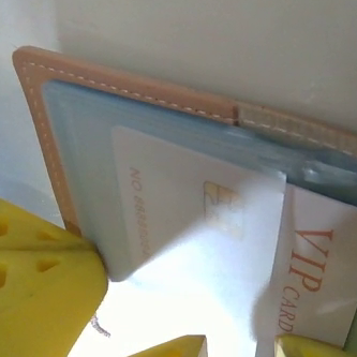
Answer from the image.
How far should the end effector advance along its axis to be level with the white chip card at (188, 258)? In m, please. 0.010 meters
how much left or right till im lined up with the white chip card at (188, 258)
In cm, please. Left 1.3 centimeters
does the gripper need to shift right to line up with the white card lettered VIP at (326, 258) Yes
